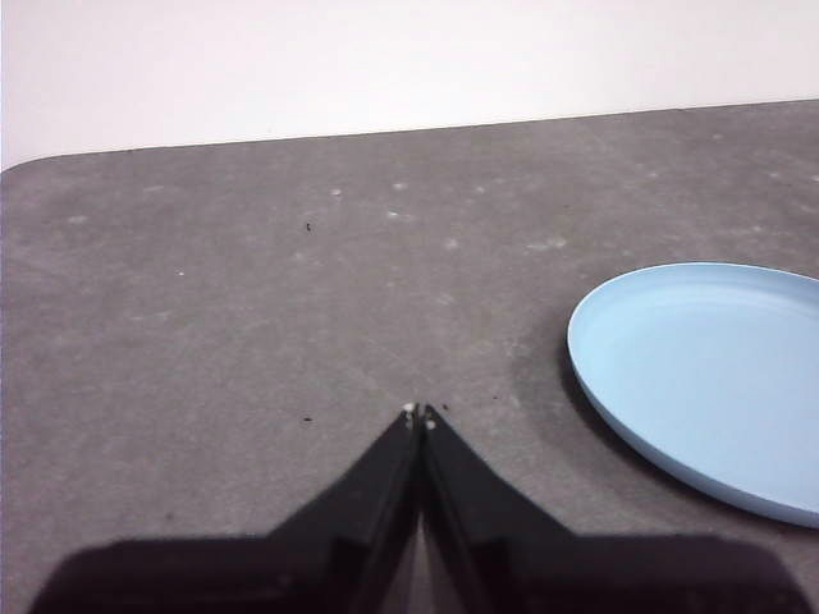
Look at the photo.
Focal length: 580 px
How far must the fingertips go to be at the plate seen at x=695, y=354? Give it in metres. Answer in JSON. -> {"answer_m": 0.261}
